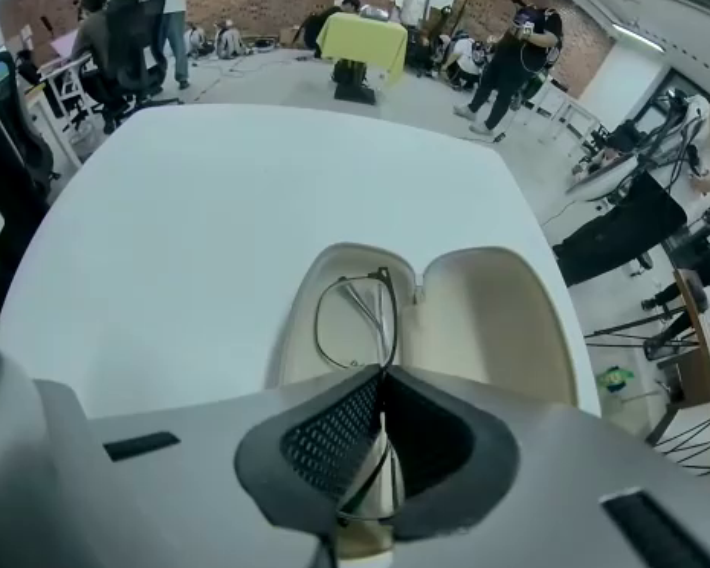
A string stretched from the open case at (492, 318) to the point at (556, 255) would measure 169.2 cm.
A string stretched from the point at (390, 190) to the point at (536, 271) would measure 18.5 cm.
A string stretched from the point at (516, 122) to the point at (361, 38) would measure 280.0 cm.
